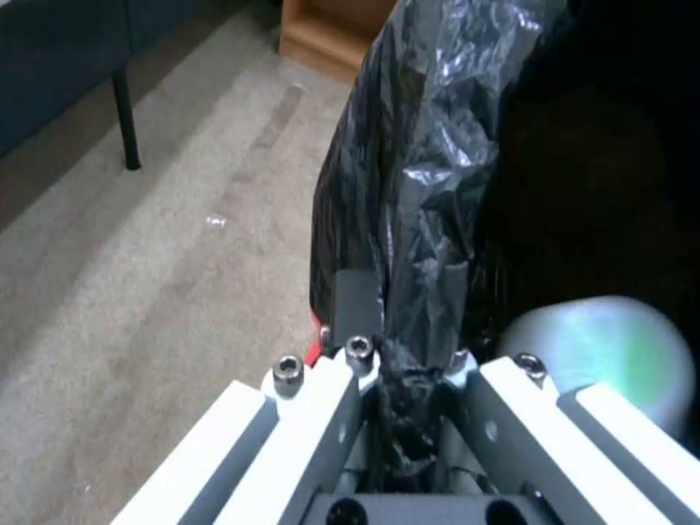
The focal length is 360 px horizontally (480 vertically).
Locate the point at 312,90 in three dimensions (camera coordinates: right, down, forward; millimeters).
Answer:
(-108, -398, 1109)

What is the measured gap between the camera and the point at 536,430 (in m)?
0.07

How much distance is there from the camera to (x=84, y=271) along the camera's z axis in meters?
0.58

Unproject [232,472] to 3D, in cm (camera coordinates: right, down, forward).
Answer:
(-2.2, 3.1, 6.8)

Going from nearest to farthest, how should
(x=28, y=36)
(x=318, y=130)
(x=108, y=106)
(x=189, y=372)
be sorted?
(x=28, y=36) < (x=189, y=372) < (x=108, y=106) < (x=318, y=130)

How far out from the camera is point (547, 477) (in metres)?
0.06

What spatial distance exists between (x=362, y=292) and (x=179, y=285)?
593 millimetres

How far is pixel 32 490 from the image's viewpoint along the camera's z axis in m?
0.42

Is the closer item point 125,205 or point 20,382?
point 20,382

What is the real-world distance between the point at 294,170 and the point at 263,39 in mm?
531

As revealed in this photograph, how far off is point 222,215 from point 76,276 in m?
0.26

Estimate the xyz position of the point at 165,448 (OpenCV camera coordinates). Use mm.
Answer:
(-251, 196, 486)

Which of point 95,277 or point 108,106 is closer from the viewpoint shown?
point 95,277

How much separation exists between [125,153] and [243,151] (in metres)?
0.25

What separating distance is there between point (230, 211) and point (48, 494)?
447mm

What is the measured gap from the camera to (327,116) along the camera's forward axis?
1.05 meters

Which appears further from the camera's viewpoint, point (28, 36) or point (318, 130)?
point (318, 130)

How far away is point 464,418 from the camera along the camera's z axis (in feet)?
0.29

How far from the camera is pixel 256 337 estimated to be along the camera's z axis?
0.61 metres

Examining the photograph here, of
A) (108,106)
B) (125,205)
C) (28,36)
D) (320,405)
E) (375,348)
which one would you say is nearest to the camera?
(320,405)

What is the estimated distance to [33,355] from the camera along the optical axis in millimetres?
496

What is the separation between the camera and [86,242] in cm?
61.2

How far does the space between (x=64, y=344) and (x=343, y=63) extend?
3.133 feet
